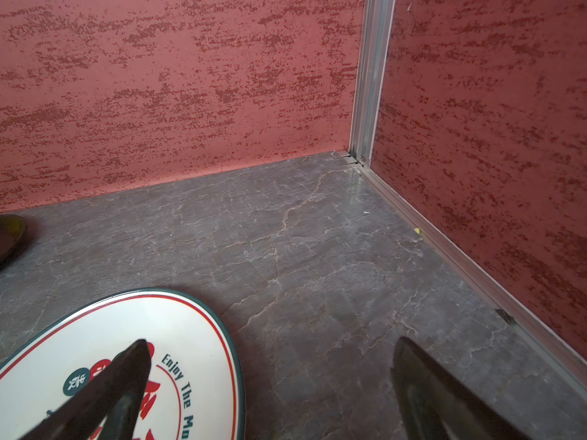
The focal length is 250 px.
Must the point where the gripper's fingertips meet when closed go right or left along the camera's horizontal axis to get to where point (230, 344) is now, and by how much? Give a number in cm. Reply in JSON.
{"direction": "left", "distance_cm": 3.8}

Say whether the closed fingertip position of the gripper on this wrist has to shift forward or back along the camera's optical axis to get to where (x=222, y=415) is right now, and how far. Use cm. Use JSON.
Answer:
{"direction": "forward", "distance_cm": 6.6}

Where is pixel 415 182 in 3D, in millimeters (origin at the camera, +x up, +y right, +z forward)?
(55, 187, 407)

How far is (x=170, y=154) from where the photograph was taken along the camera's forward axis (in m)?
0.423

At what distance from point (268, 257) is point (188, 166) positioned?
0.272m

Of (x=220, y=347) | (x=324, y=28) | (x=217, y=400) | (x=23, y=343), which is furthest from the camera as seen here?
(x=324, y=28)

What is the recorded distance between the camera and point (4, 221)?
31.1 cm

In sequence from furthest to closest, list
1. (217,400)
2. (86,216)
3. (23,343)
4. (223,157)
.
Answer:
(223,157) → (86,216) → (23,343) → (217,400)

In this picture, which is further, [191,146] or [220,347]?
[191,146]

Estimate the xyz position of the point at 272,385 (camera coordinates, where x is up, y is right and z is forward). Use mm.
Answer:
(-116, -17, 187)

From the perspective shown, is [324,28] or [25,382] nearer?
[25,382]

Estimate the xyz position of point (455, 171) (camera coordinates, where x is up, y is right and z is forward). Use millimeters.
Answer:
(58, 203, 337)

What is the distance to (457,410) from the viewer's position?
0.067m

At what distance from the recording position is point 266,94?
0.417 metres

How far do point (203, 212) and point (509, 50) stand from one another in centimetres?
37.4

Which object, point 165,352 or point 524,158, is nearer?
point 165,352

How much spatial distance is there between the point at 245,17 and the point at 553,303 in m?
0.481

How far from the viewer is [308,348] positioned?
0.208 meters

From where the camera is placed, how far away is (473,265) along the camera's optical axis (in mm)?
334

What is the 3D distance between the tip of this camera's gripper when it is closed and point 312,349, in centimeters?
12.5

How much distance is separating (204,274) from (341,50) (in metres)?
0.398

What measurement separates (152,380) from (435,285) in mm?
260

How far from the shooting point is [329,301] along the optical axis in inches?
9.41

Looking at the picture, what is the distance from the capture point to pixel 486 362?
20.2 centimetres

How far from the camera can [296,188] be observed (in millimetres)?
386

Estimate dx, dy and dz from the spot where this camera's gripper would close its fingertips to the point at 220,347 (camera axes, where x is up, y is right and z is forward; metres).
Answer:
(-0.045, -0.046, 0.094)

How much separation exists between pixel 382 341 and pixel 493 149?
0.753 feet
